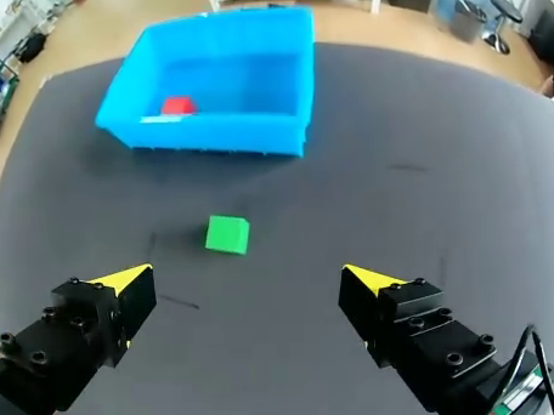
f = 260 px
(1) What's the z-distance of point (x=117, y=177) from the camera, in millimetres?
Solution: 279 mm.
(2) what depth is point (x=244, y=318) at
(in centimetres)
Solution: 22 cm.
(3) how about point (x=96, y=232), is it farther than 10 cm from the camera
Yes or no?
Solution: Yes.
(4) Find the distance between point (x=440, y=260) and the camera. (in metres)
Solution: 0.22 m.
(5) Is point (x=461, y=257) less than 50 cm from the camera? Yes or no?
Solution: Yes.
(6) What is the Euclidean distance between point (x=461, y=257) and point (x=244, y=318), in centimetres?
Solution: 22 cm.
